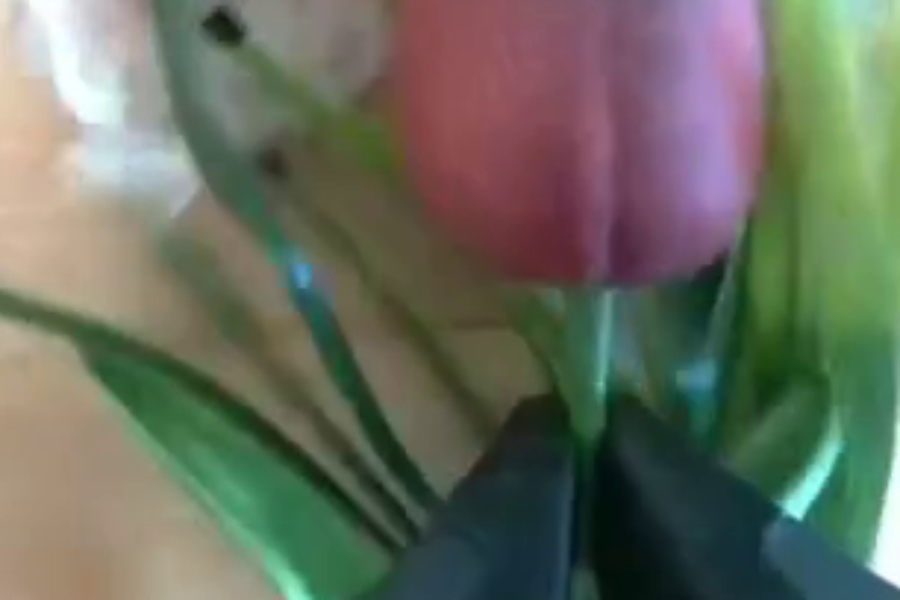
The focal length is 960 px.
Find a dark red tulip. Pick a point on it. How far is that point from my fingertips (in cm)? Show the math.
Where the fingertips would meet: pixel (589, 432), depth ≈ 10.9 cm
Dark red tulip: pixel (580, 7), depth ≈ 8.5 cm
Forward = object depth - fingertip depth = 8.5 - 10.9 = -2.4 cm
Right of the fingertips ≈ -0.3 cm
Down from the fingertips ≈ -4.2 cm
Distance = sqrt(forward^2 + right^2 + down^2) = sqrt((-2.4)^2 + (-0.3)^2 + (-4.2)^2) = 4.8 cm
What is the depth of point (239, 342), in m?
0.11
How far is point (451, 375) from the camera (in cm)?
11.2
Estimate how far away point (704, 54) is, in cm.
8.8
